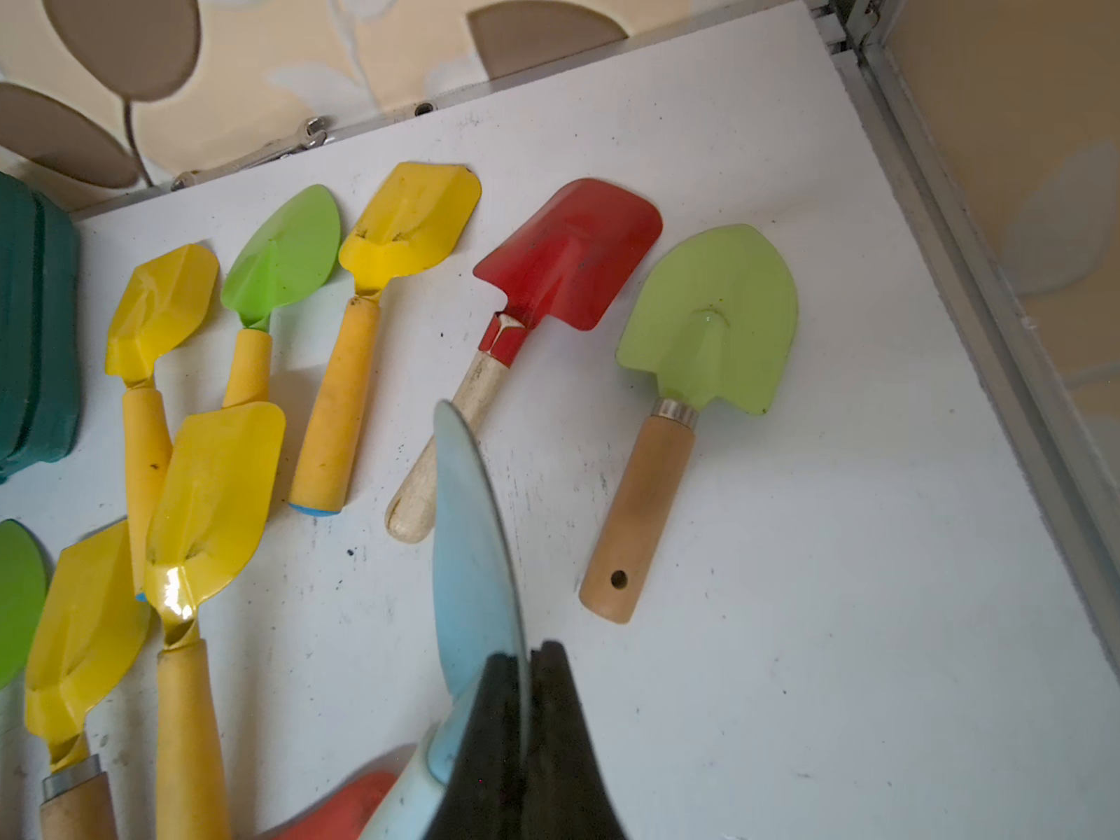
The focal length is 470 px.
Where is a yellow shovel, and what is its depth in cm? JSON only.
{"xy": [409, 225], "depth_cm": 25.4}
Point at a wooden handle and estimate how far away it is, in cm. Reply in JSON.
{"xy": [638, 512], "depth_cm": 19.3}
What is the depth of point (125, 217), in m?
0.34
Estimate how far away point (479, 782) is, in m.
0.07
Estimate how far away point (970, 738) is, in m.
0.17
